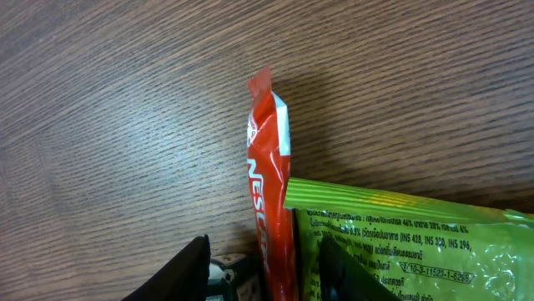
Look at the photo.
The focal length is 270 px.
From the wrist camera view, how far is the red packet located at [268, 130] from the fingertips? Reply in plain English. approx 4.1cm
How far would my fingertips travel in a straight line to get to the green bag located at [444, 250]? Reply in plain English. 5.6cm away.
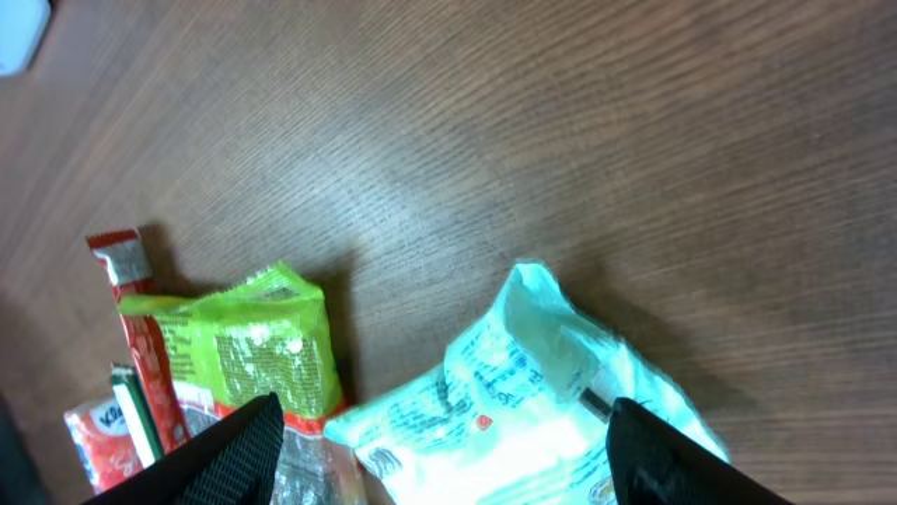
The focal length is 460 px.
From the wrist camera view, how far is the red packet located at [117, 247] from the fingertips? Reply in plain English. approx 25.6cm
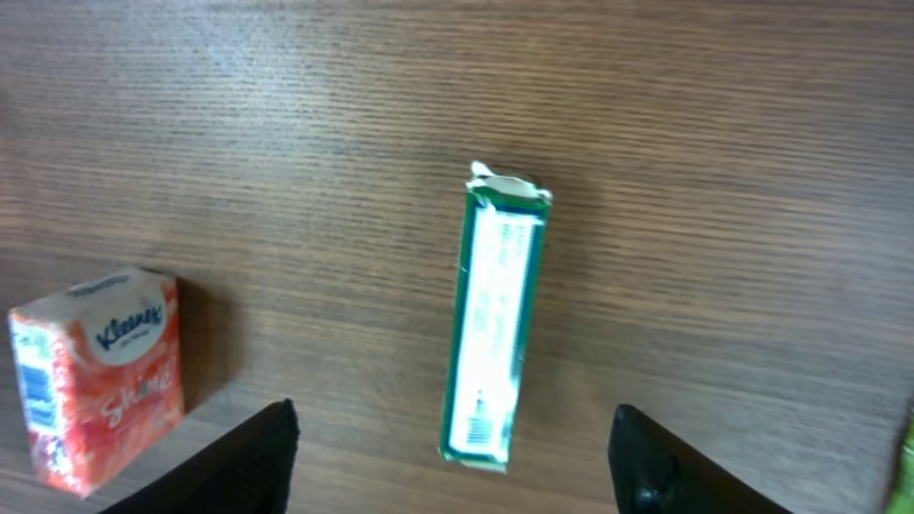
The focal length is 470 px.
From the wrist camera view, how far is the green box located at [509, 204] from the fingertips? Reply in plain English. approx 6.2cm
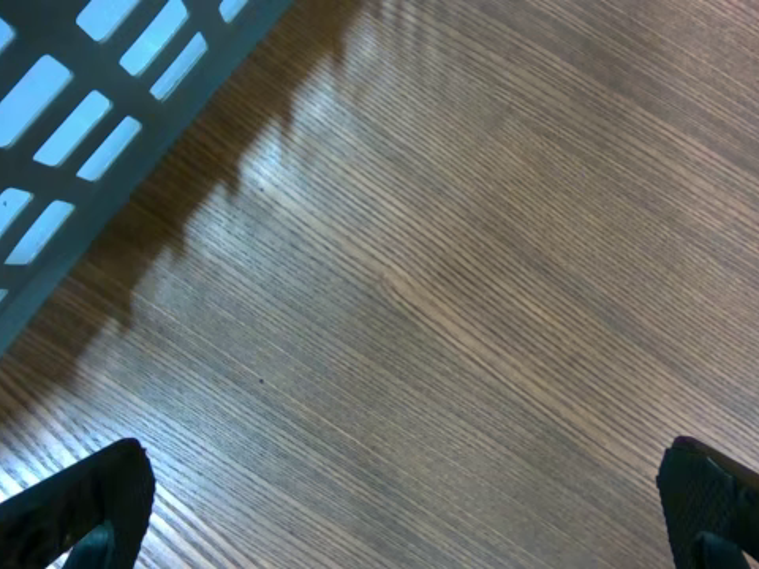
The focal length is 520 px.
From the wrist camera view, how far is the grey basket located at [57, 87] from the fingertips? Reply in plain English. approx 13.5cm
